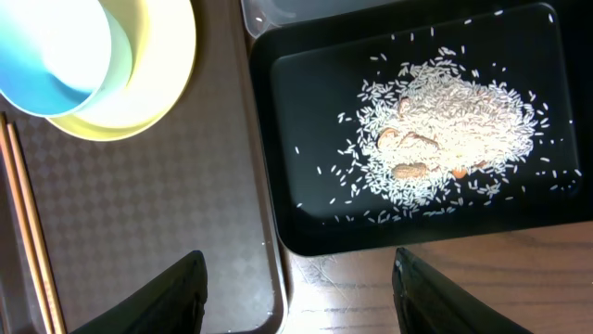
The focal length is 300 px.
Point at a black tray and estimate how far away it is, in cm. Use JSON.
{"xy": [311, 66], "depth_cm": 27.6}
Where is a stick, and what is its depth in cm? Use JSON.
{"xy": [15, 186], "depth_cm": 31.6}
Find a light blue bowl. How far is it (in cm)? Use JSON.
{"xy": [56, 32], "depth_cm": 28.7}
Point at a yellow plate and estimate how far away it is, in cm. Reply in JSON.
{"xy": [157, 22], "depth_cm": 28.7}
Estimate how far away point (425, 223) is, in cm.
26.8
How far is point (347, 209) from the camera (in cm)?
27.9
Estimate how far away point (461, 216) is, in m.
0.27
